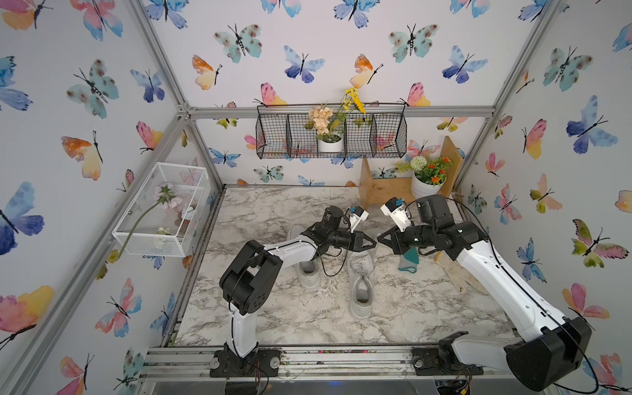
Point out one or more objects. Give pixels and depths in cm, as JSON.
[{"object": "white wire mesh basket", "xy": [168, 214], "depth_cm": 75.3}, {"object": "white pot peach flowers", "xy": [327, 123], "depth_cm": 84.0}, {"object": "aluminium front rail", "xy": [152, 368], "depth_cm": 75.1}, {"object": "pink artificial flower stem", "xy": [167, 198], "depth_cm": 75.7}]
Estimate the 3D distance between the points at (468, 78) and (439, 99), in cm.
10.7
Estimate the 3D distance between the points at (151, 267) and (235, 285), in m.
0.494
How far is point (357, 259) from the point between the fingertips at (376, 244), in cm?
10.6
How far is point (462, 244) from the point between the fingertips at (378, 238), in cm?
27.5
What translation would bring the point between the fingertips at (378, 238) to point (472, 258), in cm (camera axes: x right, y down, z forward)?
13.3, 0.8, -26.0
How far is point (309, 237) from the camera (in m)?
0.710
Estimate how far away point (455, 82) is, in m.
0.899
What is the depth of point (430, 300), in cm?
87.8
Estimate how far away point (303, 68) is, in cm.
86.3
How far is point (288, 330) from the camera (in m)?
0.816
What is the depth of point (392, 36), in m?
0.789
